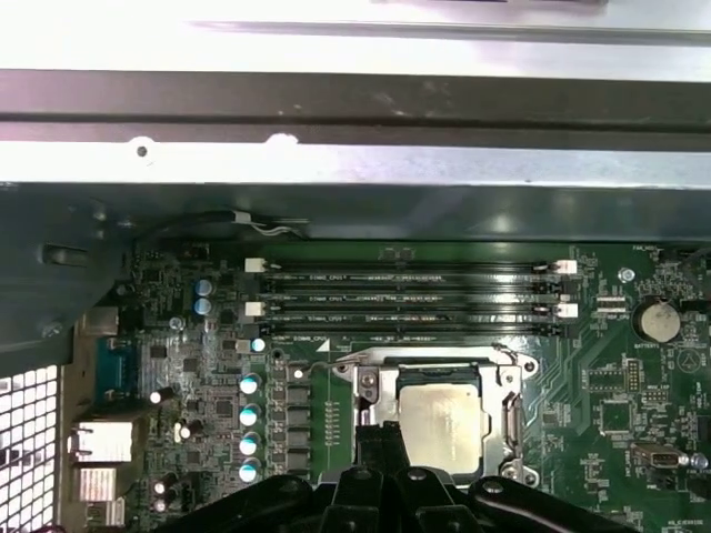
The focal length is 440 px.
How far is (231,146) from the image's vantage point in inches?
2.85

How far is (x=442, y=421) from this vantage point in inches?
8.29

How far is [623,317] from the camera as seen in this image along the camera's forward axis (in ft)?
0.738

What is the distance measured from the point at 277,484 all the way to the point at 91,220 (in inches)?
4.20

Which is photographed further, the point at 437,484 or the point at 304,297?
the point at 304,297

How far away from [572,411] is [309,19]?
25.6 cm

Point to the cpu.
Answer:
(441, 416)

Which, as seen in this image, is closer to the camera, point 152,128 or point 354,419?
point 152,128

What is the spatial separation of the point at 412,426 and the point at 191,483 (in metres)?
0.110

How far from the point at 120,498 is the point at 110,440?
33mm

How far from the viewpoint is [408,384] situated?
213 millimetres

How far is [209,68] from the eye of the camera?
0.820 feet

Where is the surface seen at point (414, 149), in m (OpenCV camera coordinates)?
(0.010, -0.020, 0.073)

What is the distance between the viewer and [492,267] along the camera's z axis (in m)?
0.221

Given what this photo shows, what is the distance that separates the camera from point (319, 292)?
0.219 m

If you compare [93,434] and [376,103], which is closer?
[376,103]

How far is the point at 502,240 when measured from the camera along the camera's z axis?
0.222m

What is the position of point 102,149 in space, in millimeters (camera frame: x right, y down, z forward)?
(-41, -20, 72)
